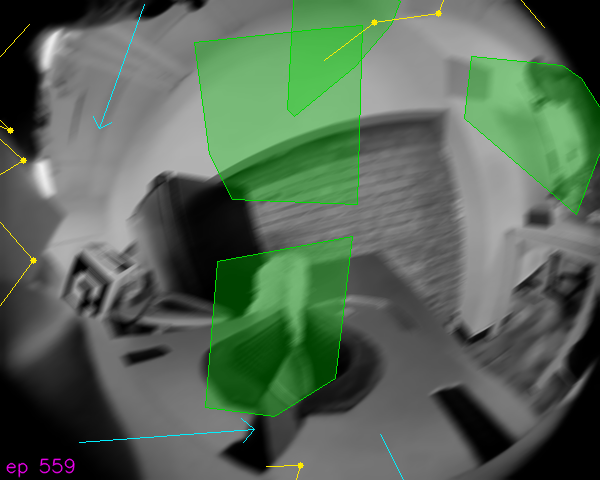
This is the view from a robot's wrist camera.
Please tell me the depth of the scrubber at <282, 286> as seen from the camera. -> ~101 mm
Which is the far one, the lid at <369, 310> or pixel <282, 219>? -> Pixel <282, 219>
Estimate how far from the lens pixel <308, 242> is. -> ~806 mm
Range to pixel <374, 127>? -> ~612 mm
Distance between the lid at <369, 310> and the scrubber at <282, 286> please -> ~328 mm
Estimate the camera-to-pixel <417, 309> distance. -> ~252 mm
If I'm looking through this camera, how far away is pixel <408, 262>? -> ~680 mm
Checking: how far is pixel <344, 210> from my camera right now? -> ~731 mm
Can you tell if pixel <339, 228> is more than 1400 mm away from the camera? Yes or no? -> No
